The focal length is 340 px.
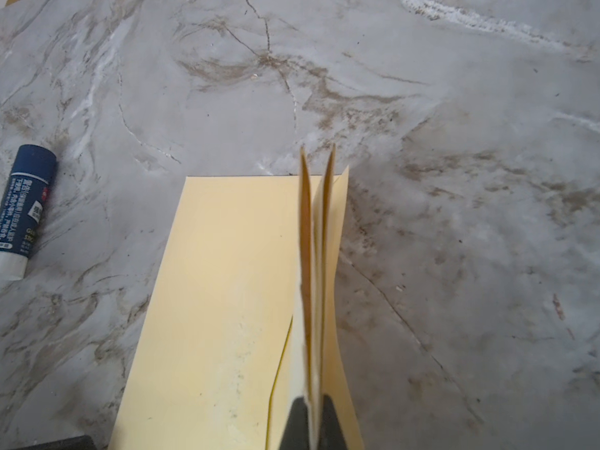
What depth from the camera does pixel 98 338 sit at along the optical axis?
0.726 feet

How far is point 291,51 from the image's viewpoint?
237 millimetres

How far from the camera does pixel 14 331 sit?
25.3 cm

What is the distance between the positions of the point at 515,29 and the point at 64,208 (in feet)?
1.070

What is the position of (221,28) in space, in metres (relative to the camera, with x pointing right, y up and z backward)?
(-0.062, 0.147, -0.276)

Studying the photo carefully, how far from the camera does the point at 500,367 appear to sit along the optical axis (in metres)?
0.136

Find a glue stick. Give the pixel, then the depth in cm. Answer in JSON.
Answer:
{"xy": [16, 214], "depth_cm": 26.3}

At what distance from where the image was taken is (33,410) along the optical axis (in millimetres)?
223

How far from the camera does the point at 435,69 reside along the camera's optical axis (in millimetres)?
190

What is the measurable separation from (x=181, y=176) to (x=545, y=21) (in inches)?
9.05

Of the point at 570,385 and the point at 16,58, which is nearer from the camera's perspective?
the point at 570,385

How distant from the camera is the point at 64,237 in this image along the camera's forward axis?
0.266m

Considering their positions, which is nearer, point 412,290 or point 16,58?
point 412,290

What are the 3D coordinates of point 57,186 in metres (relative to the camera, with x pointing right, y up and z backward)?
(-0.199, 0.030, -0.290)

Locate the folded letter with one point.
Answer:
(318, 260)

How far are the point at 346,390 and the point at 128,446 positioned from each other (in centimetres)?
12.3

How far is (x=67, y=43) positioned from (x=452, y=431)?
17.94 inches

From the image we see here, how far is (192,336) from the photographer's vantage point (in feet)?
0.640

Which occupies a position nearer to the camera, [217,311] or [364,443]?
[364,443]
